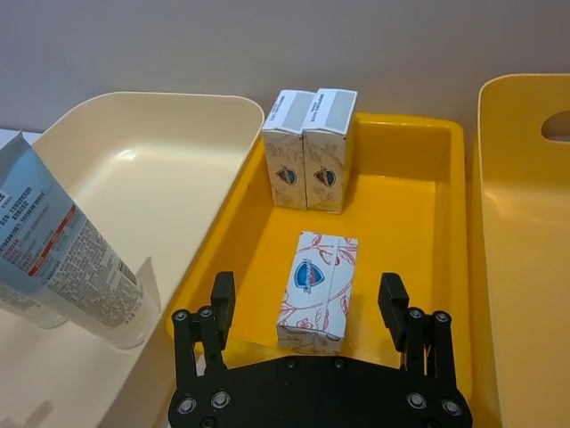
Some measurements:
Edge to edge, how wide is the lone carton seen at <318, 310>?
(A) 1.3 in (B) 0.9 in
A

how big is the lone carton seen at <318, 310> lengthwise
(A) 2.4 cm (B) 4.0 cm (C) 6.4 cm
C

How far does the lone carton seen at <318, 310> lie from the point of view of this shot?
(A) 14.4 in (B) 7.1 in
B

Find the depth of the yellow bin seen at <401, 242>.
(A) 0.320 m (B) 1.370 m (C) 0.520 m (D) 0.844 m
A

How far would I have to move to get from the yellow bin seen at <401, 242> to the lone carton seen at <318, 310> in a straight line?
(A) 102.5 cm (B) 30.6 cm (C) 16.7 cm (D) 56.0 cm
C

